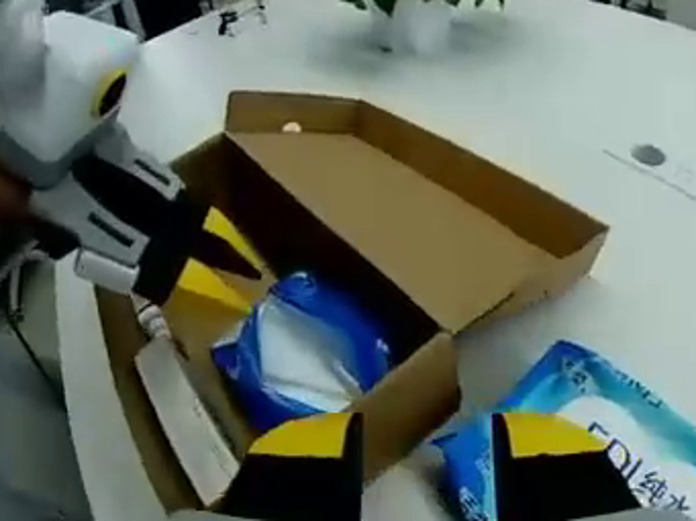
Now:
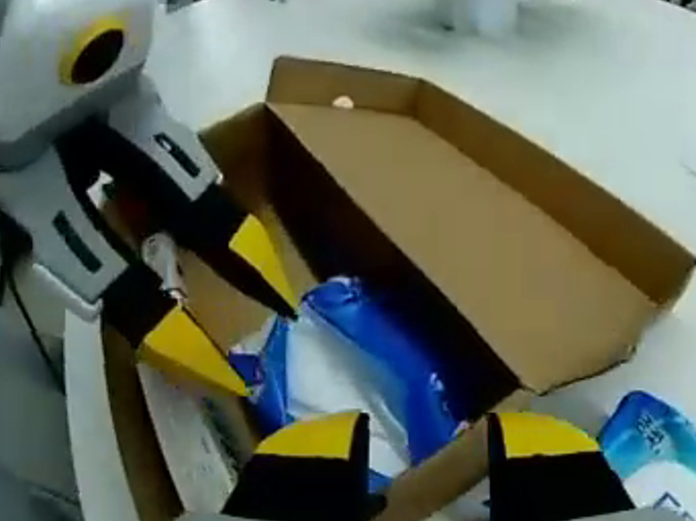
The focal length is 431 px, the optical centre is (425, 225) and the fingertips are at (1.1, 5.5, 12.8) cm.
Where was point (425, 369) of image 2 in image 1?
[372, 335]
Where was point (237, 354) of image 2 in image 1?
[218, 347]
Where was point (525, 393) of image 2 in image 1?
[444, 335]
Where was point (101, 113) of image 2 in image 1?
[93, 146]
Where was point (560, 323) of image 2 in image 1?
[477, 284]
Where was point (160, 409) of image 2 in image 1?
[156, 388]
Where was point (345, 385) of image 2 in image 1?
[310, 356]
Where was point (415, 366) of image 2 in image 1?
[364, 334]
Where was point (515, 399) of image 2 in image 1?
[437, 341]
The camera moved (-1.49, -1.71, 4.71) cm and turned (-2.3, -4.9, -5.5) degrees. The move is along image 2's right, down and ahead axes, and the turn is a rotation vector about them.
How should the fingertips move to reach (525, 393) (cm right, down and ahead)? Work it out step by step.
Match in image 1: (444, 335)
Lens distortion: too large to triangulate
Depth ≈ 14.0 cm
Right of the camera ≈ 3.5 cm
Down from the camera ≈ 5.9 cm
From the fingertips = (right, down, depth) − fingertips = (3.5, 5.9, 14.0) − (1.1, 5.5, 12.8) = (2.4, 0.4, 1.2) cm
Between the fingers? maybe
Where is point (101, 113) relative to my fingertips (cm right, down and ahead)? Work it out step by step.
Match in image 1: (93, 146)
Lens distortion: too large to triangulate
Depth ≈ 13.3 cm
Right of the camera ≈ -13.1 cm
Down from the camera ≈ -4.5 cm
From the fingertips = (right, down, depth) − fingertips = (-13.1, -4.5, 13.3) − (1.1, 5.5, 12.8) = (-14.2, -10.0, 0.5) cm
Between the fingers? no
